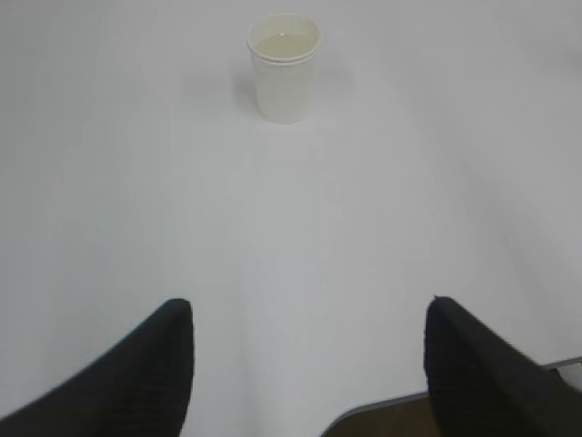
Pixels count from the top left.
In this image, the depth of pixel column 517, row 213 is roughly 0.438 meters.
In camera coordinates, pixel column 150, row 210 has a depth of 0.431 meters.
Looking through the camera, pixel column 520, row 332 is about 0.369 meters away.
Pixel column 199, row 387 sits 0.341 meters from the camera.
